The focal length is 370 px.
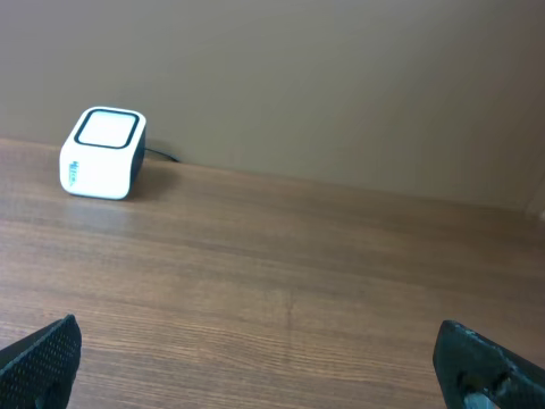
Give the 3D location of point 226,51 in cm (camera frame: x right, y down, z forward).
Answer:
(-6.8, -22.6, 54.1)

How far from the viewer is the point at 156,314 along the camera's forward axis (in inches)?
12.79

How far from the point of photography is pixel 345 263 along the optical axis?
447 millimetres

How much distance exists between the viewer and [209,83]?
563 mm

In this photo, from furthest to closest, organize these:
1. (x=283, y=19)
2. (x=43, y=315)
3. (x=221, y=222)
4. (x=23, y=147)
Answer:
(x=23, y=147) > (x=283, y=19) > (x=221, y=222) > (x=43, y=315)

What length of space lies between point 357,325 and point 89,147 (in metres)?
0.38

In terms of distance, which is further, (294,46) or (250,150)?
(250,150)

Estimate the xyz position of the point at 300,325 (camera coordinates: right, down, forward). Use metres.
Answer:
(0.026, 0.113, 0.345)

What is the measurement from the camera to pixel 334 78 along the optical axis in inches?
22.19

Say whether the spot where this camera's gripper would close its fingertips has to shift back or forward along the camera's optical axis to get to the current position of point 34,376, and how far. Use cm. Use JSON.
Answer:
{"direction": "back", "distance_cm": 2.0}

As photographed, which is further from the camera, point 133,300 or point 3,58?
point 3,58

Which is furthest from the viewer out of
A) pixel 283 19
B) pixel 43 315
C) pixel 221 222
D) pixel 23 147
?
pixel 23 147

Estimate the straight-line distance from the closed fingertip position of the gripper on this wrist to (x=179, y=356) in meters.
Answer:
0.23

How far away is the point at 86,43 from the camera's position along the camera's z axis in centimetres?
53.0

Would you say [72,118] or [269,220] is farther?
[72,118]

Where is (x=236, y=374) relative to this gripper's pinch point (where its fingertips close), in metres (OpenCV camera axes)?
(-0.024, 0.098, 0.192)

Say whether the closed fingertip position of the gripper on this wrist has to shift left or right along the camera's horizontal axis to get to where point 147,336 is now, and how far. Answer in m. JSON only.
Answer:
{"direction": "left", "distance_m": 0.100}

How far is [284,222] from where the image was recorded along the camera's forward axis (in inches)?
19.93

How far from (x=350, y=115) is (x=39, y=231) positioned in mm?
463

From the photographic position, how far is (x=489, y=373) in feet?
0.25

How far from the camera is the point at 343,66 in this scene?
0.56m

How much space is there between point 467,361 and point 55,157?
62.3cm

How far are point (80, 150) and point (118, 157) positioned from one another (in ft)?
0.16

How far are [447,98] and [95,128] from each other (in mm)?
525

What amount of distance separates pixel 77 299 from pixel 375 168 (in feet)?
1.61

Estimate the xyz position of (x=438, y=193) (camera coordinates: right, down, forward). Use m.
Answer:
(0.294, -0.019, 0.661)

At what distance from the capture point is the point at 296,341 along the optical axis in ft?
1.08
